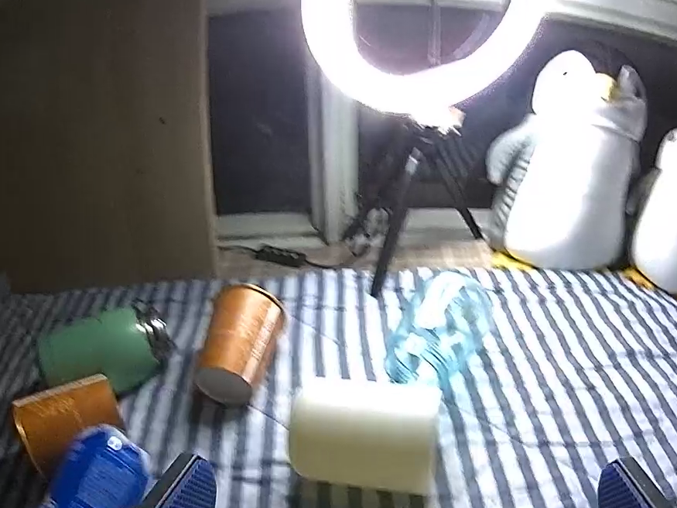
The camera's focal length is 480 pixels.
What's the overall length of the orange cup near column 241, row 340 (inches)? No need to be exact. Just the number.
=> 4
